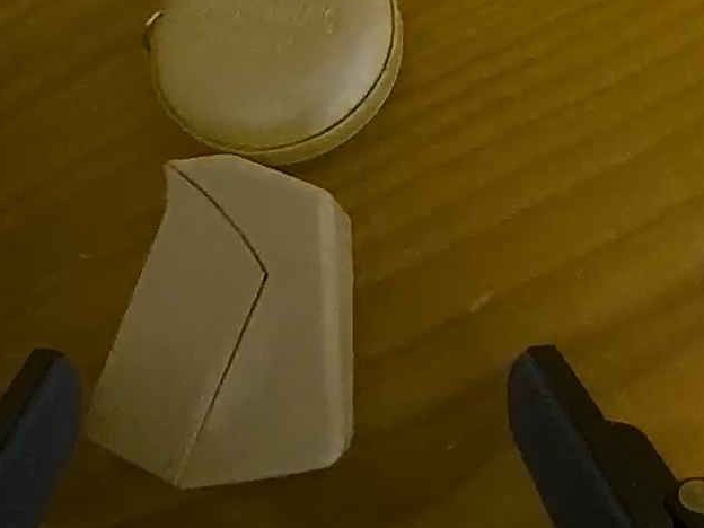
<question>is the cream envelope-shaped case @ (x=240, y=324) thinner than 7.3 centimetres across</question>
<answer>Yep.</answer>
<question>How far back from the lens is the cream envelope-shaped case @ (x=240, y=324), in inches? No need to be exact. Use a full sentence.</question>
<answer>The cream envelope-shaped case @ (x=240, y=324) is at a depth of 5 inches.</answer>
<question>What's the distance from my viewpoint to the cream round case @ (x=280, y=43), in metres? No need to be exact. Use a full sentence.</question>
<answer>From the viewpoint of this photo, the cream round case @ (x=280, y=43) is 0.14 metres away.</answer>
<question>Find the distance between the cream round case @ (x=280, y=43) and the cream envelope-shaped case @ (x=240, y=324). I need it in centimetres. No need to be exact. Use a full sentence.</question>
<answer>The distance from the cream round case @ (x=280, y=43) to the cream envelope-shaped case @ (x=240, y=324) is 6 centimetres.</answer>
